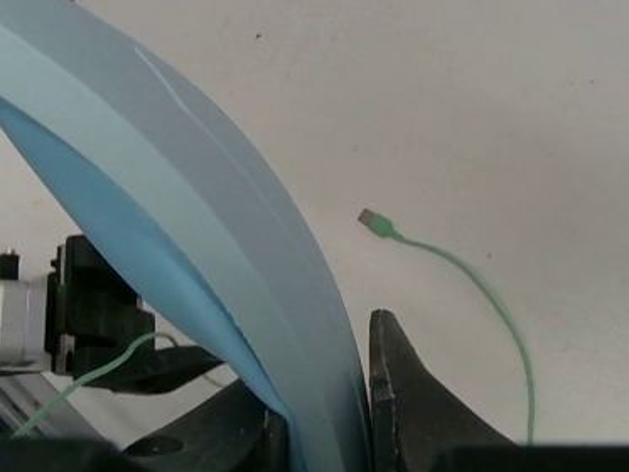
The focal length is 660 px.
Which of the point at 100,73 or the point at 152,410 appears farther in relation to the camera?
the point at 152,410

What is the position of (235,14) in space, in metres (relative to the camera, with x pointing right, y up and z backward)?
(-0.085, 0.242, -0.736)

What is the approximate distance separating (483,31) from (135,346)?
39.6 cm

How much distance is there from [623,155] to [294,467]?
0.474 meters

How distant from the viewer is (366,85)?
622 millimetres

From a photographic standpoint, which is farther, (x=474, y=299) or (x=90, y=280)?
(x=474, y=299)

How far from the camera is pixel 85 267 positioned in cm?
42.2

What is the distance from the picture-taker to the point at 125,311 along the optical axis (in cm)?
46.1

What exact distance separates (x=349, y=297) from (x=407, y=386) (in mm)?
462

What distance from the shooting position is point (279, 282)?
92 millimetres

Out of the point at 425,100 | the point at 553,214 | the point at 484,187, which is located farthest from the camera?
the point at 425,100

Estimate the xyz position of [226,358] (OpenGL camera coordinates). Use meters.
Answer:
(-0.012, -0.017, -0.096)

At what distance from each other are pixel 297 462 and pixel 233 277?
0.027 metres

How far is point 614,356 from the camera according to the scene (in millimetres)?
446

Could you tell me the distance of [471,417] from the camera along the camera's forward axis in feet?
0.279

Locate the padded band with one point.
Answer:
(225, 255)

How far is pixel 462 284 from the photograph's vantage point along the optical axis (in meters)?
0.516

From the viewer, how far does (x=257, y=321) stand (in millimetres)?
89
